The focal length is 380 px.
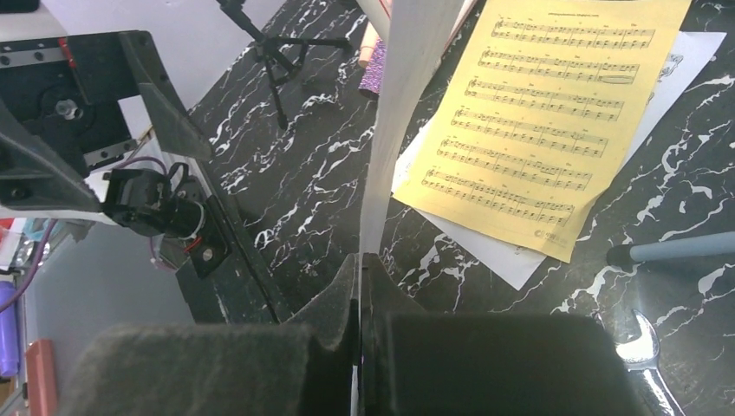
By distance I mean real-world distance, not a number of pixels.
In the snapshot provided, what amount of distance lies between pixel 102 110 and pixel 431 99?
354 mm

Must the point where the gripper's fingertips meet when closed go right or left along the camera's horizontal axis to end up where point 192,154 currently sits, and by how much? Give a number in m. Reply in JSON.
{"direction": "left", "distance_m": 0.146}

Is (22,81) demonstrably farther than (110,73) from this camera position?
No

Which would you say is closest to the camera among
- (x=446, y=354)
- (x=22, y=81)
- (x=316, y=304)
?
(x=446, y=354)

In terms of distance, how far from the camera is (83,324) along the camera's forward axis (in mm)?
701

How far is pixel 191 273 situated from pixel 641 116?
0.628 m

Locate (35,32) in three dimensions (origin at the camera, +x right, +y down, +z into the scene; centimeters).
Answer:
(-23.7, -12.8, 26.5)

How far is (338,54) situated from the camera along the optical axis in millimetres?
596

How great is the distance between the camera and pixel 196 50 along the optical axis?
0.747m

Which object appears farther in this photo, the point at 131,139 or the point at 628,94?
the point at 628,94

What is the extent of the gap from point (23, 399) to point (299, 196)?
0.673m

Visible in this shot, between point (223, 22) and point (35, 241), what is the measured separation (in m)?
0.645

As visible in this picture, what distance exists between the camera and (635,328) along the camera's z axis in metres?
0.312

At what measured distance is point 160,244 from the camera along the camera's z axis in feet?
2.177

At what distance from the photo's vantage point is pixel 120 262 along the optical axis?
2.321 ft

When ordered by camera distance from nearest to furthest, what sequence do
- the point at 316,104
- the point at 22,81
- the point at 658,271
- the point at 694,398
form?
1. the point at 22,81
2. the point at 694,398
3. the point at 658,271
4. the point at 316,104

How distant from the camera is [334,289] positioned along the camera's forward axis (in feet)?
0.340

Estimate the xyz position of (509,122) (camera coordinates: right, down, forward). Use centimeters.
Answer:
(15.9, -10.1, 42.3)

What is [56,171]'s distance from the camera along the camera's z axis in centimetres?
23.4

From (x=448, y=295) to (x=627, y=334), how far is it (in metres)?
0.158

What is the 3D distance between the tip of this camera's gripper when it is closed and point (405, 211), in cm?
30.8

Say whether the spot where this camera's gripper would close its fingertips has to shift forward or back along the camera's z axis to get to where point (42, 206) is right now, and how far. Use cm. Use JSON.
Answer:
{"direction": "forward", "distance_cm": 9.8}

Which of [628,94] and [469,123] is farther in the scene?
[469,123]

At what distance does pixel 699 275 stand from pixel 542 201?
0.136m

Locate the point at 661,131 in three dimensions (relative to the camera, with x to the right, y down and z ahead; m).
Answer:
(0.276, -0.076, 0.350)

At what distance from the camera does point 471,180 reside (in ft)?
1.384

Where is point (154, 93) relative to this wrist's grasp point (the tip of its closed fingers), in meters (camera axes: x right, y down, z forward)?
(-0.175, -0.117, 0.159)
